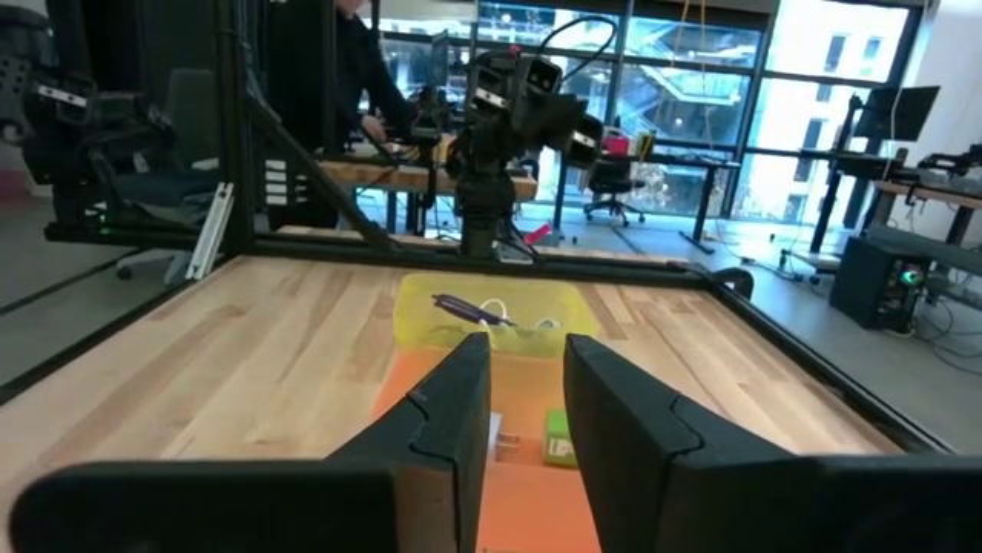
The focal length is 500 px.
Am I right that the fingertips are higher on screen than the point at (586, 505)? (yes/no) Yes.
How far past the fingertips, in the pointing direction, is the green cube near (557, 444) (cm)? That'd be 20.4 centimetres.
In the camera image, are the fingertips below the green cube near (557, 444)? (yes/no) No.
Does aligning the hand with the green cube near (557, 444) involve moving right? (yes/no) Yes.
